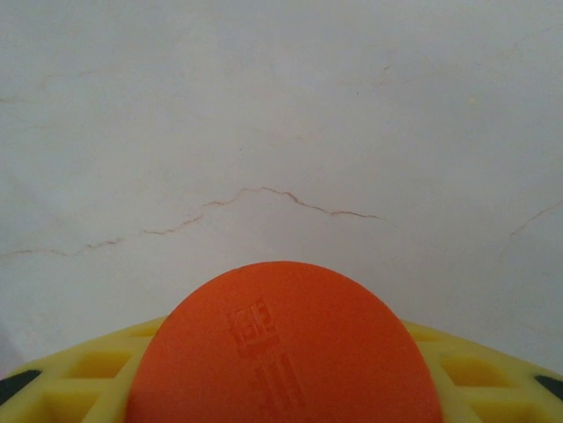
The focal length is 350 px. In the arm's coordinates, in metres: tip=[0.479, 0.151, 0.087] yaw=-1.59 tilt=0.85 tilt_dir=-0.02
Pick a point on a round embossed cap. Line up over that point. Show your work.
Round embossed cap: at (278, 341)
Spot straight below the gripper: (284, 335)
Offset right in the image ≈ -0.002 m
Offset up in the image ≈ -0.002 m
Image right, in the arm's axes = (cos(yaw), sin(yaw)) = (cos(-1.59), sin(-1.59)) = (-0.019, -1.000)
Image up, in the arm's axes = (-sin(yaw), cos(yaw)) = (1.000, -0.019)
Move = offset right · image right + offset up · image up = -0.002 · (-0.019, -1.000) + (-0.002) · (1.000, -0.019) = (-0.002, 0.002) m
New position = tip + move = (0.479, 0.151) + (-0.002, 0.002) = (0.477, 0.153) m
Distance to move = √((-0.002)² + 0.002²) = 0.003 m
Already lined up (within 0.02 m)? 0.003 < 0.02, so yes
